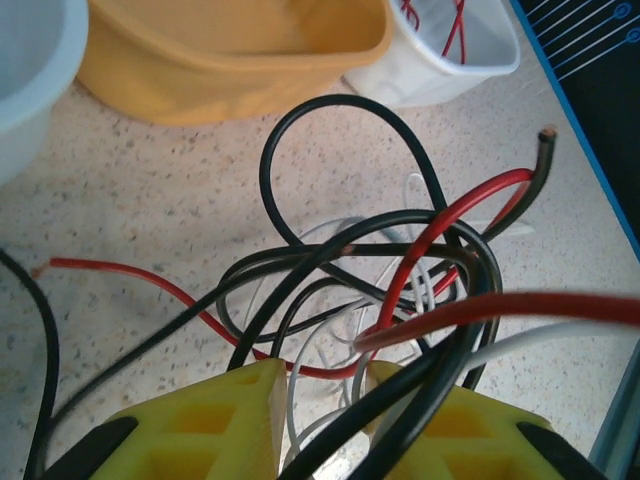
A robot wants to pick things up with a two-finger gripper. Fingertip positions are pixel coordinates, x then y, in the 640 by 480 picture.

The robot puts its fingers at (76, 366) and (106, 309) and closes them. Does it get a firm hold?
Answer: No

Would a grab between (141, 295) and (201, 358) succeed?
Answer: Yes

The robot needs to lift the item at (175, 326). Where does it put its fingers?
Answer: [[32, 438], [196, 285]]

